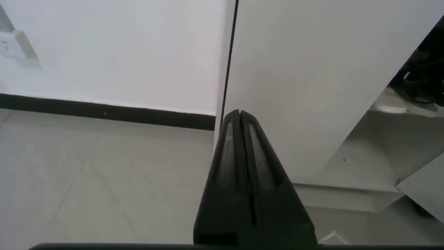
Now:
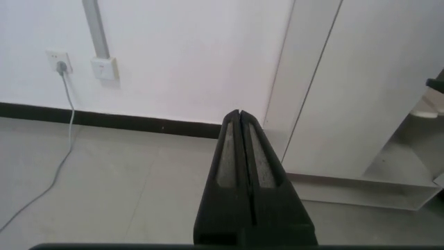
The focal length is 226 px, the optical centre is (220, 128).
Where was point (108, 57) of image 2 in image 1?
[12, 31]
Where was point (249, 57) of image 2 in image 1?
[185, 28]
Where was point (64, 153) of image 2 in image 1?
out of view
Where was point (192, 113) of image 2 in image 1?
[132, 98]
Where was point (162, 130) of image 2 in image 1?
[102, 116]
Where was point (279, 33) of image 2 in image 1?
out of view
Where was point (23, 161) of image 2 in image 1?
out of view
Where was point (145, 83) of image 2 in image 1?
[67, 63]
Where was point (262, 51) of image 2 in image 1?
[200, 20]
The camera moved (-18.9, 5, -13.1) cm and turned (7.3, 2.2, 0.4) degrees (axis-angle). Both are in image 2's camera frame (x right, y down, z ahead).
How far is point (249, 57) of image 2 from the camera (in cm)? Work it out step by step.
Match in image 1: (185, 28)
Lens distortion: small
Without the rotation = (185, 28) rotated by (-7.3, -2.2, -0.4) degrees = (177, 60)
Disparity in x = 177 - 249 = -72 px
Pixels from centre = 177 - 220 = -43 px
Depth = (focal length * move right - pixels from centre * move ahead) / disparity = (226 * (-18.9) - (-43) * (-13.1)) / (-72) = (-4271.4 - 563.3) / (-72) = -4834.7 / (-72) = 67.1 cm
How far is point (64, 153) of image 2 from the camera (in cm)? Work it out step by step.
Match in image 1: out of view, so can't triangulate
Depth by eye ≈ 73.6 cm
